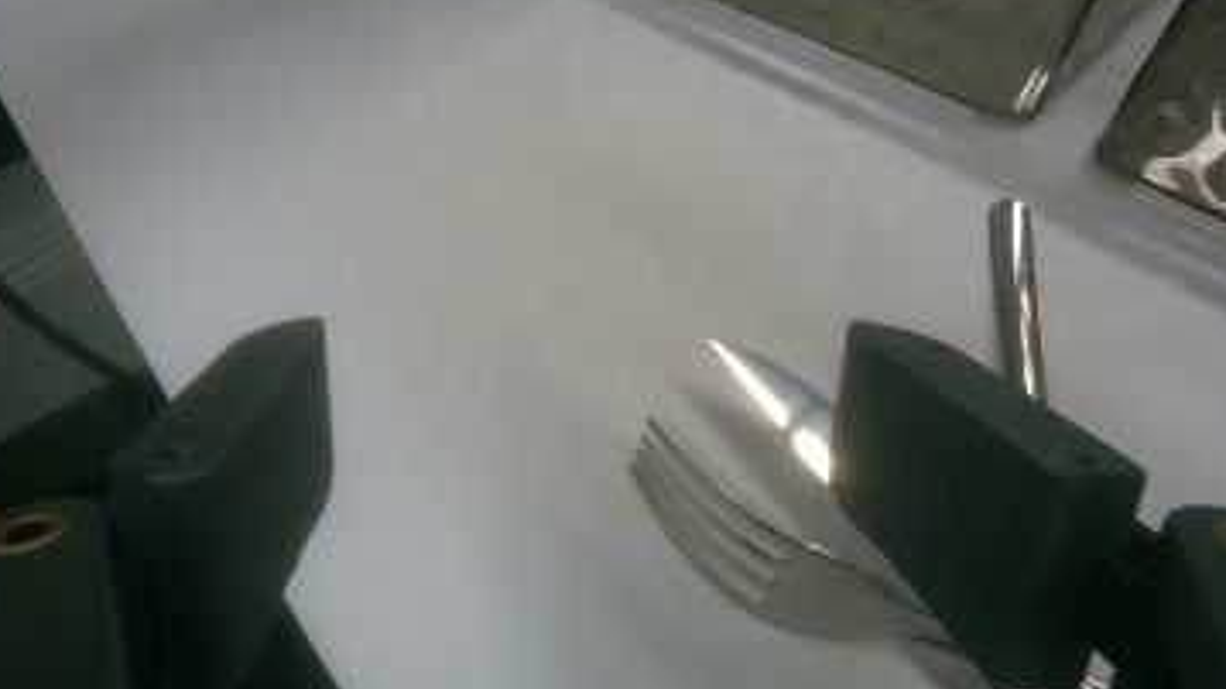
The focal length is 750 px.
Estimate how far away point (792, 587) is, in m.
0.159
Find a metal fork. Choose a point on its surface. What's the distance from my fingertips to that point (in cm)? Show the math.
Where the fingertips would meet: pixel (571, 355), depth ≈ 11.2 cm
Metal fork: pixel (789, 581), depth ≈ 16.0 cm
Ahead = object depth - fingertip depth = 16.0 - 11.2 = 4.8 cm
Right of the fingertips ≈ 5.1 cm
Down from the fingertips ≈ 5.1 cm
Distance = √(ahead² + right² + down²) = √(4.8² + 5.1² + 5.1²) = 8.7 cm
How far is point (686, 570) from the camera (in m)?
0.165
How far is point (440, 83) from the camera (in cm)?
28.4
